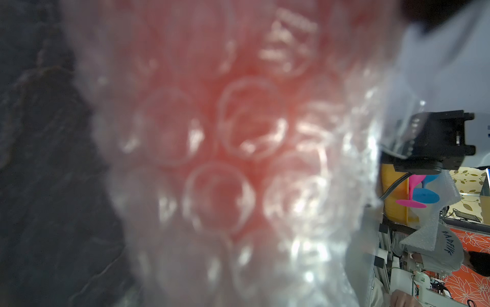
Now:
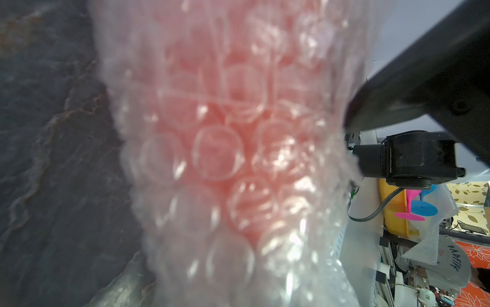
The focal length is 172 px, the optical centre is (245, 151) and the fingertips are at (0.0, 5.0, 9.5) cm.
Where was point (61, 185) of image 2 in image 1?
[39, 157]
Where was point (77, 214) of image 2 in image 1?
[61, 192]
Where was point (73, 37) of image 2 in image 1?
out of view
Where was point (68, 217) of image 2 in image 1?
[50, 195]
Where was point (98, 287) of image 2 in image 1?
[91, 274]
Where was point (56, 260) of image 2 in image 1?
[38, 244]
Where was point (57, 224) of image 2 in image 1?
[36, 203]
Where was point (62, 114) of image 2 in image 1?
[34, 70]
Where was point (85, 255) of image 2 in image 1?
[73, 239]
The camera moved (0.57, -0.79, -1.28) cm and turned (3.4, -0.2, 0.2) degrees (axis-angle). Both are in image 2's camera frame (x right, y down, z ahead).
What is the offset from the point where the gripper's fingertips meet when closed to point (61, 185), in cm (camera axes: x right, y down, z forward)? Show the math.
Match in image 1: (39, 157)
Lens distortion: small
With the camera's turn undone = (39, 157) rotated by (-3.4, 0.2, -0.2) degrees = (40, 168)
Shift in x = 40 - 61 = -21 px
Pixels from centre = 40 - 245 = -205 px
Depth = (focal length · move right - pixels from centre · move ahead) / shift = (172 · 0.57 - (-205) · (-1.28)) / (-21) = (98.04 - 262.4) / (-21) = -164.36 / (-21) = 7.8 cm
Right of the camera = (x - centre x) · depth / focal length = (61 - 245) · 7.8 / 172 = -8.3 cm
Down from the camera = (y - centre y) · depth / focal length = (185 - 151) · 7.8 / 172 = 1.5 cm
Offset = (right, down, depth) - fingertips = (-8.3, 1.5, 7.8) - (0.0, 5.0, 9.5) = (-8.3, -3.5, -1.7) cm
Would closing now pinch that exact spot? no
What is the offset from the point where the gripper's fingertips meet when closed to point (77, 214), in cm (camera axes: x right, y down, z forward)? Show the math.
Match in image 1: (61, 192)
Lens distortion: small
With the camera's turn undone = (61, 192) rotated by (-3.4, 0.2, -0.2) degrees = (59, 203)
Shift in x = 59 - 77 = -18 px
Pixels from centre = 59 - 245 = -186 px
Depth = (focal length · move right - pixels from centre · move ahead) / shift = (172 · 0.57 - (-186) · (-1.28)) / (-18) = (98.04 - 238.08) / (-18) = -140.04 / (-18) = 7.8 cm
Right of the camera ≈ -7.6 cm
Down from the camera ≈ 2.7 cm
Offset = (right, down, depth) - fingertips = (-7.6, 2.7, 7.8) - (0.0, 5.0, 9.5) = (-7.6, -2.3, -1.7) cm
Would closing now pinch that exact spot? no
